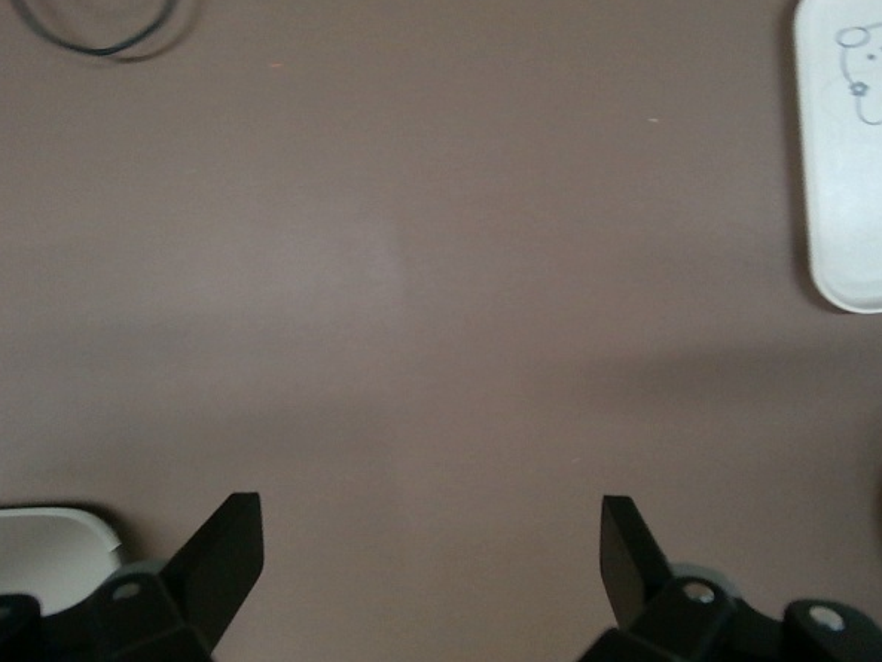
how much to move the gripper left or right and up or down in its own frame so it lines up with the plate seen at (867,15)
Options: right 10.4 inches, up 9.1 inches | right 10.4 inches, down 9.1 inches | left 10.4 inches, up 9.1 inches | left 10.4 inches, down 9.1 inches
right 10.4 inches, up 9.1 inches
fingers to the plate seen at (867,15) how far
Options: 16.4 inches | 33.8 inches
16.4 inches
